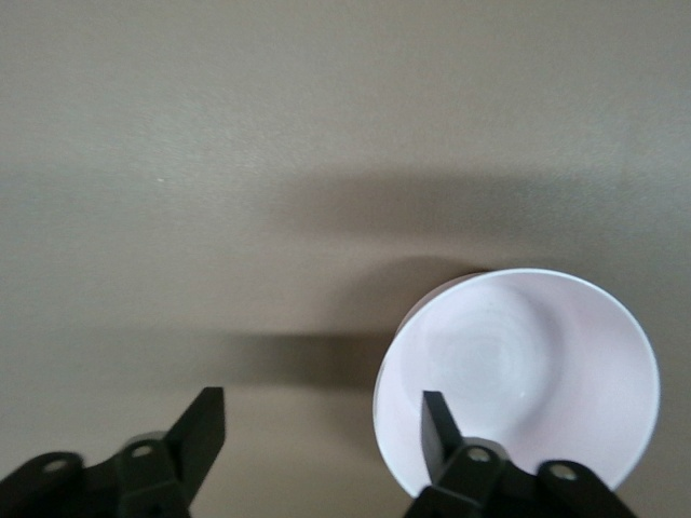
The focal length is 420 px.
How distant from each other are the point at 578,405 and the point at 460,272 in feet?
0.291

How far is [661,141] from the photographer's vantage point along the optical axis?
207 mm

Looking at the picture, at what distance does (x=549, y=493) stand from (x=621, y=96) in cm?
19.3

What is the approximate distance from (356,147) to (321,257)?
0.191 ft

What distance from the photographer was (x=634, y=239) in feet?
0.709

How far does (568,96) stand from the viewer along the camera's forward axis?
0.665 ft

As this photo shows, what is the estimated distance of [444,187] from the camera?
211 millimetres

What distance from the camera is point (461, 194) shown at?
212 mm

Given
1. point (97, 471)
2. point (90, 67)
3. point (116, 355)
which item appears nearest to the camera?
point (97, 471)

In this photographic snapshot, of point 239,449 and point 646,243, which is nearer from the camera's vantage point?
point 646,243

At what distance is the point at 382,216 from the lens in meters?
0.213

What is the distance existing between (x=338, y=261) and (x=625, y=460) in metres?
0.160

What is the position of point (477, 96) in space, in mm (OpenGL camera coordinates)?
(63, 81, -203)

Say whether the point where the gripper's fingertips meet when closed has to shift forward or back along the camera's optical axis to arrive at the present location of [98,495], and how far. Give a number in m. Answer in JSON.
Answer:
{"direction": "back", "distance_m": 0.061}

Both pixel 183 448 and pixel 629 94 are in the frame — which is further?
pixel 629 94

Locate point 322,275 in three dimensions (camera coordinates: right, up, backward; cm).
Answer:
(-1.4, -0.6, -21.9)

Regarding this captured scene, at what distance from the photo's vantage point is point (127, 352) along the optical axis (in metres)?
0.227

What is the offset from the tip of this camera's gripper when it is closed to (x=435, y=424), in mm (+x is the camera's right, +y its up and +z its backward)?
(37, 12, 34)

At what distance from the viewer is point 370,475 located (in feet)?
0.792

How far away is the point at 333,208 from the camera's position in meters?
0.213

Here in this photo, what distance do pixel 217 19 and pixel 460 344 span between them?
20.0 cm

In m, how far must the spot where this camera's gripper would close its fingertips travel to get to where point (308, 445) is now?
0.085

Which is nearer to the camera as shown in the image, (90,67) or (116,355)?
(90,67)

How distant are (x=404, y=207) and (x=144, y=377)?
0.169 meters

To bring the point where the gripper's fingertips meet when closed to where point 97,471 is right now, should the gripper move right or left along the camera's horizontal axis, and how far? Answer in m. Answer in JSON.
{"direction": "left", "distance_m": 0.058}

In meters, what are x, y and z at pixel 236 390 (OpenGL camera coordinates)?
(-0.062, -0.070, -0.231)

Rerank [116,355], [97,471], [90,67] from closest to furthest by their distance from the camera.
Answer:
[97,471], [90,67], [116,355]
